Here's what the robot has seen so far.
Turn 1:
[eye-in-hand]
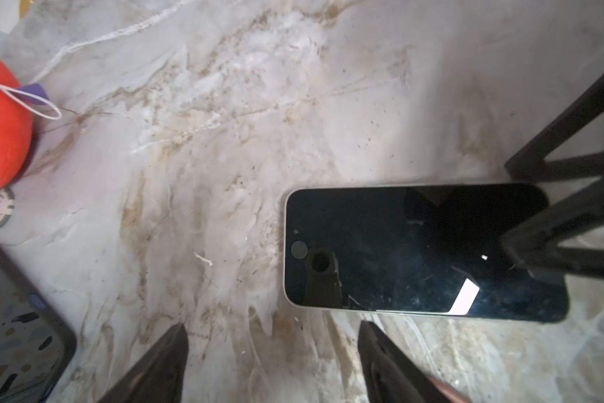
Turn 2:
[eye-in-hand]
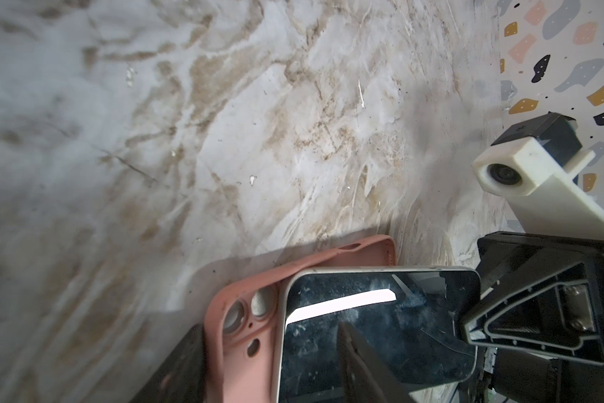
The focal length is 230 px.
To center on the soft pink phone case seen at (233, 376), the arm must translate left.
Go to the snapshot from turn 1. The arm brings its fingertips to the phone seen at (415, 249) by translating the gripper 9 cm right, 0 cm up and 5 cm forward.
